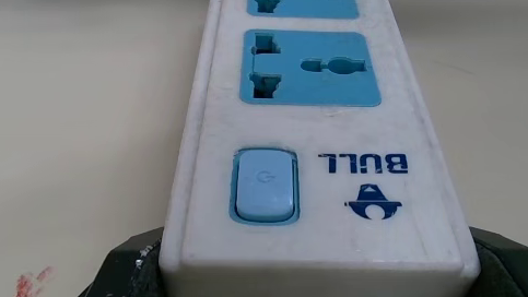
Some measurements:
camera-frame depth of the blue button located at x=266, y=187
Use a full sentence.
The camera sees the blue button located at x=266, y=187 at a depth of 0.081 m.
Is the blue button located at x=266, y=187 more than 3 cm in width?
no
